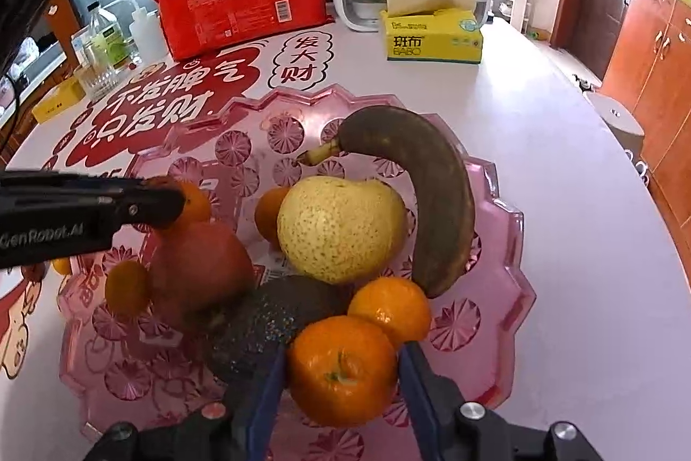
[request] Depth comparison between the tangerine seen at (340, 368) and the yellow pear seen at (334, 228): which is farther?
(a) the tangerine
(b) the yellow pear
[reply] b
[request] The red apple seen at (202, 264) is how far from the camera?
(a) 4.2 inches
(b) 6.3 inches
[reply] b
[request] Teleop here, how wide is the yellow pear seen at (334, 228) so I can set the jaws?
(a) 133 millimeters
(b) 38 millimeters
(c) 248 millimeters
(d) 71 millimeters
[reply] d
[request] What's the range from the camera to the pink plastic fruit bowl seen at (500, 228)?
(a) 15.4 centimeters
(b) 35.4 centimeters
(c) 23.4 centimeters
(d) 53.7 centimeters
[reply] a
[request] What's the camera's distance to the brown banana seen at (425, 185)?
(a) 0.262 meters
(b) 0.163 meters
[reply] b
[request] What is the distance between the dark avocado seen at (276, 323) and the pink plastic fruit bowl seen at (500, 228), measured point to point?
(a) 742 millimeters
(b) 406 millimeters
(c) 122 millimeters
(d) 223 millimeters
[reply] c
